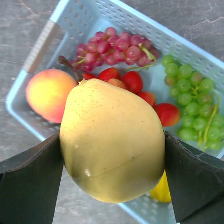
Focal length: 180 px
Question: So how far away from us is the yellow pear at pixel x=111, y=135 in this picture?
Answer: 10.3 cm

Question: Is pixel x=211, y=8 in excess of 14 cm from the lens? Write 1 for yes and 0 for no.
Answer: 1

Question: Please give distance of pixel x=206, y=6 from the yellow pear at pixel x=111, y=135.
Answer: 28.3 cm

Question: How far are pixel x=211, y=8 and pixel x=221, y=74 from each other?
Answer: 13.0 cm

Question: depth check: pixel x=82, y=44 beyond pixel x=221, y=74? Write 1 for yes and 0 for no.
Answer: 1

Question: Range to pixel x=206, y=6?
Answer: 27.3 cm

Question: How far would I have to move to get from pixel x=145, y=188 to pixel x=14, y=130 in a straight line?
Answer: 33.8 cm

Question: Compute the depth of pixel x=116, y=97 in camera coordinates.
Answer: 11.3 cm

